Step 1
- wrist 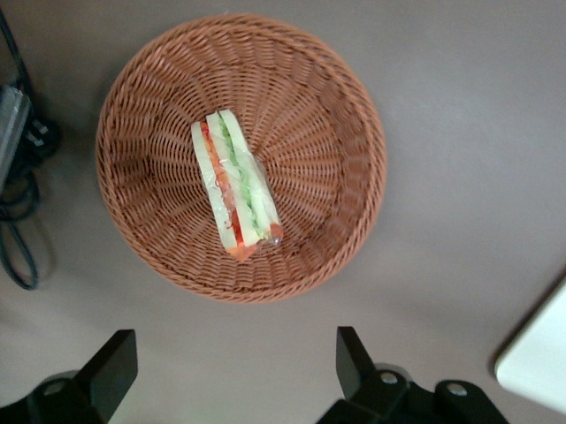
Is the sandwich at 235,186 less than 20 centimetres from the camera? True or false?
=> false
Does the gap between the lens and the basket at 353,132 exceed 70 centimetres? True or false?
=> false
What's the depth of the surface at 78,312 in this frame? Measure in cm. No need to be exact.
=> 47
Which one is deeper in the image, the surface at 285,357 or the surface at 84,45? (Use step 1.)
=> surface at 285,357
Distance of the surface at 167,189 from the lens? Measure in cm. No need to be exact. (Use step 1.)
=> 40
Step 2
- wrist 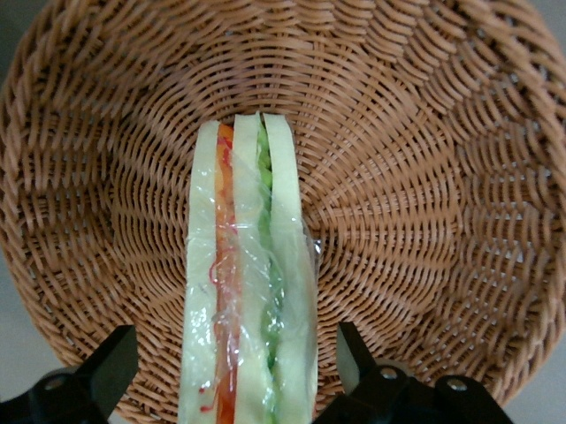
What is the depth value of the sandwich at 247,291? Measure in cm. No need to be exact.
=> 13
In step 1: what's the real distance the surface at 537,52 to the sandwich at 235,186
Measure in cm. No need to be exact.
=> 34
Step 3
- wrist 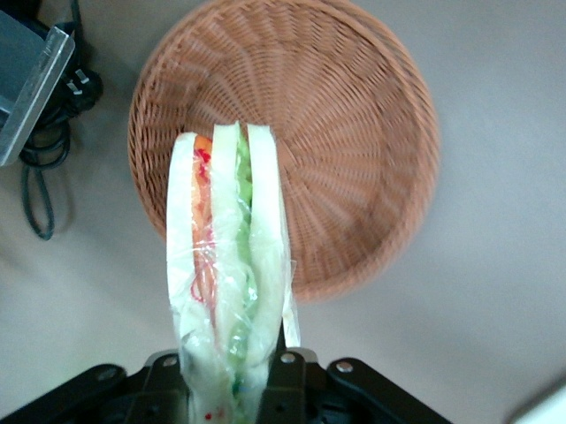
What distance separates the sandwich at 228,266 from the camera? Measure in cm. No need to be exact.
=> 12
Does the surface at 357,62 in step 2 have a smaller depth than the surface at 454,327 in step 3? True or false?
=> true
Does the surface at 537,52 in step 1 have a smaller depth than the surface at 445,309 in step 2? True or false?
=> false
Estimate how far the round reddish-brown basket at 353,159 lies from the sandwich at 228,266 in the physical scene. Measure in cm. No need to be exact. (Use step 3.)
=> 26
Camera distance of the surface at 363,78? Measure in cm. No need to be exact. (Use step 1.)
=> 36
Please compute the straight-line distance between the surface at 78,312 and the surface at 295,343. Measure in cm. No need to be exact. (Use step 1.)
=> 30
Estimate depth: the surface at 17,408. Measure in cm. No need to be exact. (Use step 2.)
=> 10
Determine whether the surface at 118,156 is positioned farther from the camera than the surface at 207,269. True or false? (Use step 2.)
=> true
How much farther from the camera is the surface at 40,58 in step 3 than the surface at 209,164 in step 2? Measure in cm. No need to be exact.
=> 14
